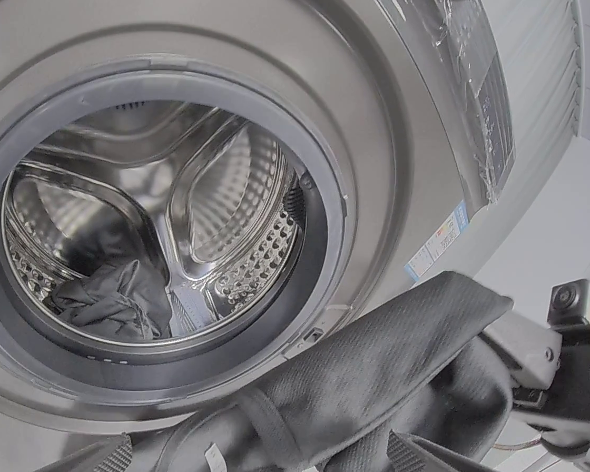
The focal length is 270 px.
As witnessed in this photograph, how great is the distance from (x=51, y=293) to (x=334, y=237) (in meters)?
0.435

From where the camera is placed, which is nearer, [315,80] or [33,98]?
[33,98]

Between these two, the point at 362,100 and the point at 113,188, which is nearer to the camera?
the point at 362,100

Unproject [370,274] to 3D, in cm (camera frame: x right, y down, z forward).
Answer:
(8.9, 4.3, 31.7)

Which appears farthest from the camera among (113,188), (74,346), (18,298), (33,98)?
(113,188)

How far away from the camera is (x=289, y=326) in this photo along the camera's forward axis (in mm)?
291

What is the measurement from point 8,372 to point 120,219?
32.4 cm

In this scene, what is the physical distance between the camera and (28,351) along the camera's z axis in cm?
15.1

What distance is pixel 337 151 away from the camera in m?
0.212

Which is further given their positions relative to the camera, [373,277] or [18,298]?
[373,277]

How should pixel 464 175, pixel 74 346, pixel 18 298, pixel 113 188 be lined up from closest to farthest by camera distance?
pixel 18 298
pixel 74 346
pixel 464 175
pixel 113 188

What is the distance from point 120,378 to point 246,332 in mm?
164

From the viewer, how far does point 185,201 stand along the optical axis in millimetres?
455

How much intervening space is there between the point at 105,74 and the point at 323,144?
0.139 meters

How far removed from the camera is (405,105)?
8.05 inches

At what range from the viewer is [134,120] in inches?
13.97

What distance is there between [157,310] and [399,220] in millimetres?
376

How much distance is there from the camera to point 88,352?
0.240 metres

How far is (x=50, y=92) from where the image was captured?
0.099m

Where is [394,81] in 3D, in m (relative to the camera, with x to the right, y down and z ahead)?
(0.072, -0.113, 0.189)

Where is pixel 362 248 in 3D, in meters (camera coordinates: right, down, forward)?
(0.069, 0.012, 0.285)

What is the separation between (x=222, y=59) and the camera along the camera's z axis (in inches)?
5.56

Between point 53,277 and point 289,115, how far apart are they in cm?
47.3
